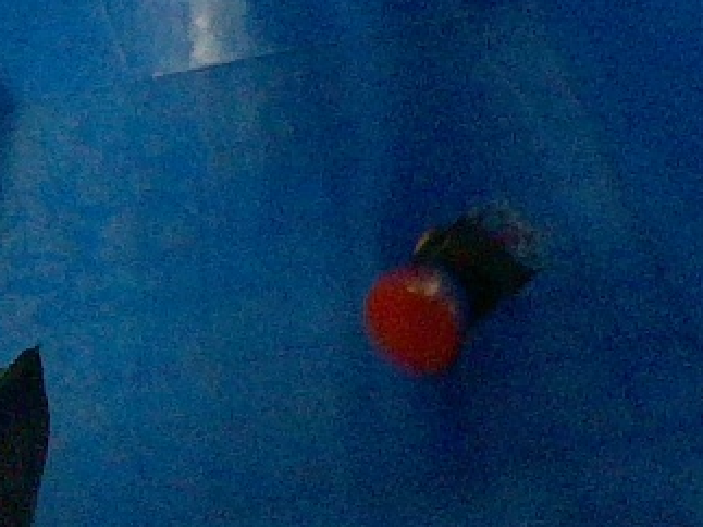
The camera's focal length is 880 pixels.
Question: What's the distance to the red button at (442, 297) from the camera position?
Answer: The depth is 0.324 meters.

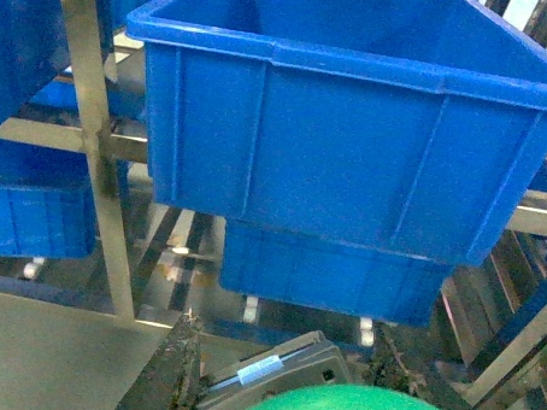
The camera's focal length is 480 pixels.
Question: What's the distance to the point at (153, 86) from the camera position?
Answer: The depth is 0.378 meters.

